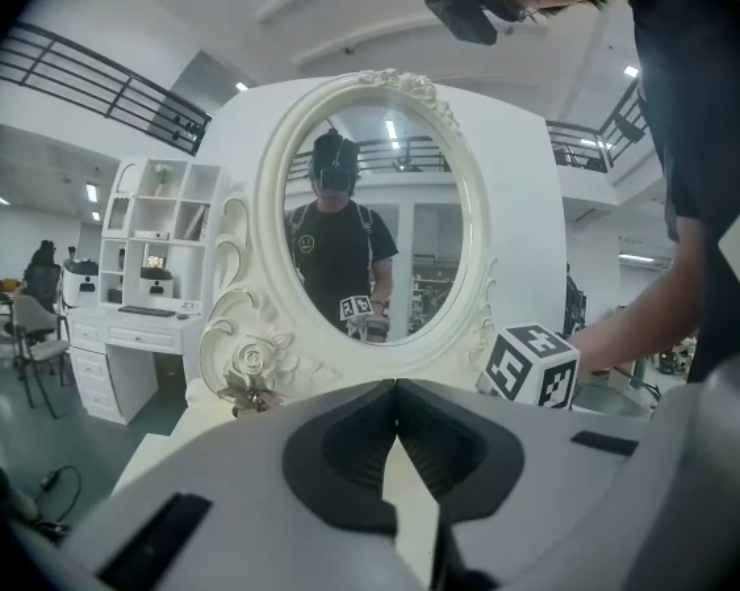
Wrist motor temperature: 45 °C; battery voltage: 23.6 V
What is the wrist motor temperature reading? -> 45 °C
Is the little flower at (245, 393) less than 0.4 m out from the lens? Yes or no? -> Yes
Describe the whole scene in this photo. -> A gripper with dark fingertips points towards an ornate cream vanity with an oval mirror, which reflects a person wearing a headset and a dark T-shirt. To the right is a white cube with black square markers, near the person's arm. A white desk with shelves and drawers stands on the left, and railings run along an upper level behind.
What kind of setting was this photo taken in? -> A large indoor room with white furniture
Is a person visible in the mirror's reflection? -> Yes, the mirror reflects a person wearing a headset.
